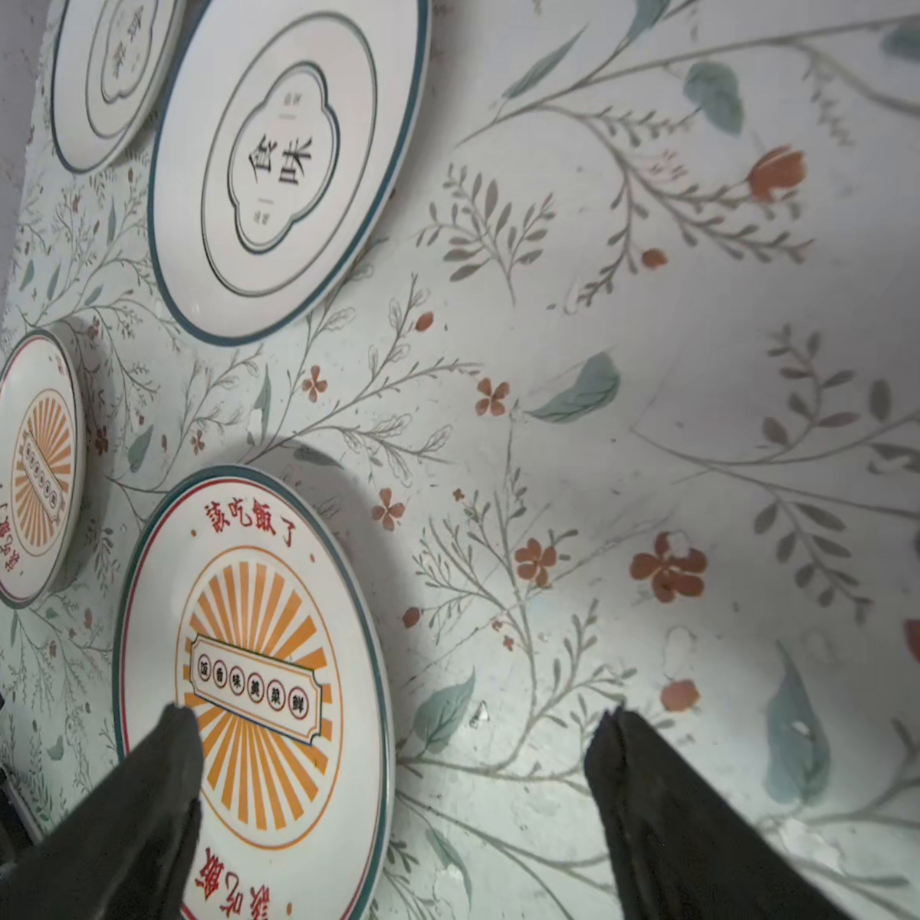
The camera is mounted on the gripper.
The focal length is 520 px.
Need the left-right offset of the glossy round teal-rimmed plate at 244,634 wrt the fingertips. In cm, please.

It's 7.1 cm left.

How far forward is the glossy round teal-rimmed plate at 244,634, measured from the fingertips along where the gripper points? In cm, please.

It's 10.4 cm.

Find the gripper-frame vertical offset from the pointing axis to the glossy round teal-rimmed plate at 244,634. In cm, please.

Shift 7.9 cm down.

